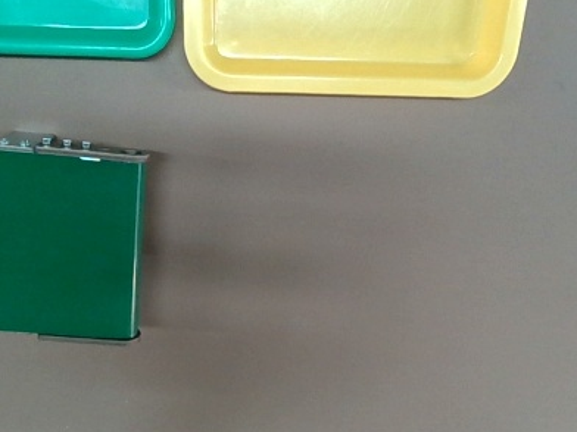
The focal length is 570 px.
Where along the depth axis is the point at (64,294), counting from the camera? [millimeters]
Its depth is about 441 mm.
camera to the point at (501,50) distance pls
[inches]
Maybe 18.6 in.
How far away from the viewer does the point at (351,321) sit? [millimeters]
About 556 mm from the camera.
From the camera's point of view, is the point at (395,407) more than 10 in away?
yes
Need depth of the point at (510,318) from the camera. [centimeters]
The camera is 57.5 cm from the point at (510,318).
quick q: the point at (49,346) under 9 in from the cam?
no
